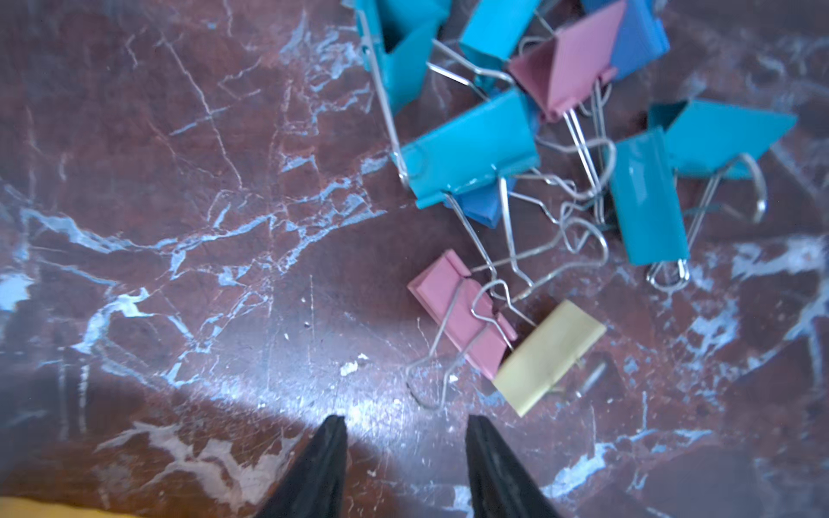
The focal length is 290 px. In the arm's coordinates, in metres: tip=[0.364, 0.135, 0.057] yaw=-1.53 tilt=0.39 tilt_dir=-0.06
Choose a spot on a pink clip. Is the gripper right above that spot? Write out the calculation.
Pink clip: at (462, 314)
Spot straight below the gripper: (403, 361)
Offset right in the picture ≈ 0.026 m
Offset up in the picture ≈ 0.025 m
Picture right, in the arm's axes = (cos(yaw), sin(yaw)) = (cos(-1.53), sin(-1.53)) = (0.041, -0.999)
Picture up, in the arm's axes = (-sin(yaw), cos(yaw)) = (0.999, 0.041)
Move = offset right * picture right + offset up * picture up = 0.026 * (0.041, -0.999) + 0.025 * (0.999, 0.041) = (0.026, -0.025) m
New position = tip + move = (0.364, 0.135) + (0.026, -0.025) = (0.390, 0.110) m
Distance to move = sqrt(0.026^2 + (-0.025)^2) = 0.036 m
Lined up (within 0.02 m)? 0.036 >= 0.02, so no
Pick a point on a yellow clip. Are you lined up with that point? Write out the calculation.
Yellow clip: at (550, 356)
Spot straight below the gripper: (403, 361)
Offset right in the picture ≈ 0.064 m
Offset up in the picture ≈ 0.008 m
Picture right, in the arm's axes = (cos(yaw), sin(yaw)) = (cos(-1.53), sin(-1.53)) = (0.041, -0.999)
Picture up, in the arm's axes = (-sin(yaw), cos(yaw)) = (0.999, 0.041)
Move = offset right * picture right + offset up * picture up = 0.064 * (0.041, -0.999) + 0.008 * (0.999, 0.041) = (0.011, -0.064) m
New position = tip + move = (0.364, 0.135) + (0.011, -0.064) = (0.375, 0.071) m
Distance to move = sqrt(0.011^2 + (-0.064)^2) = 0.065 m
Lined up (within 0.02 m)? 0.065 >= 0.02, so no
